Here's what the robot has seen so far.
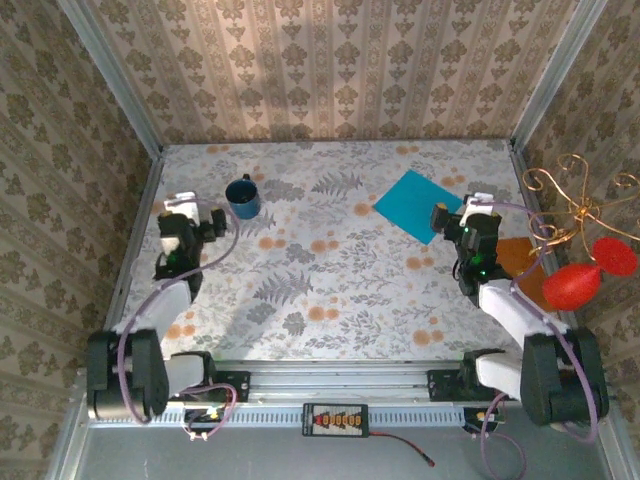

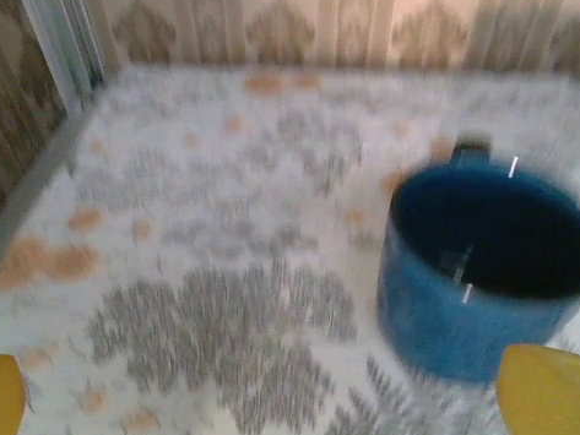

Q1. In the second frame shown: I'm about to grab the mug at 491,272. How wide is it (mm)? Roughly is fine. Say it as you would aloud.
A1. one hundred eleven millimetres

